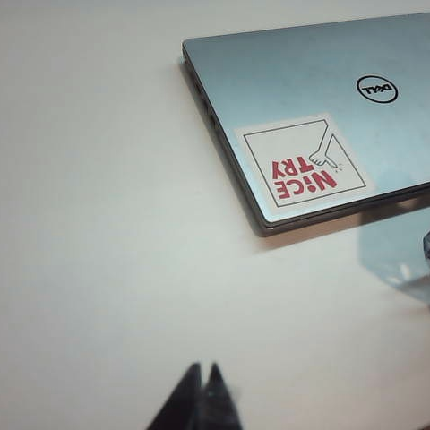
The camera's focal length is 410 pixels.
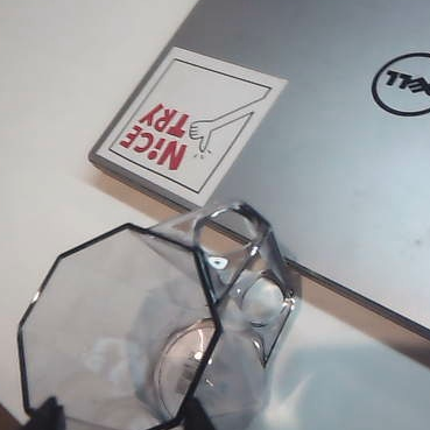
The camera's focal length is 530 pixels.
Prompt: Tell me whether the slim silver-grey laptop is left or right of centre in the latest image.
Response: Right

